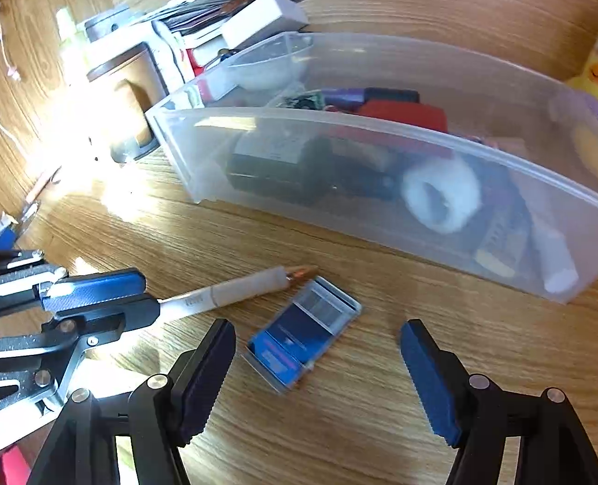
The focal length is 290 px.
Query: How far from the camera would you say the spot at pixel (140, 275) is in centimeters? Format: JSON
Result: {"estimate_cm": 13.8}
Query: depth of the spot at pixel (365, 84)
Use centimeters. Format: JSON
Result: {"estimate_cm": 22.1}
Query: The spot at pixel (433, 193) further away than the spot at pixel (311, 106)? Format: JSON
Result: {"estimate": false}
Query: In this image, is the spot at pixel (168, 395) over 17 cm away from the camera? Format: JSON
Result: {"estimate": false}
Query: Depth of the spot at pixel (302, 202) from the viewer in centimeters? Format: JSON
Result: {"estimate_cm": 15.1}
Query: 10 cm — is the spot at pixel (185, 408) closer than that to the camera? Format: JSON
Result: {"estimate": true}
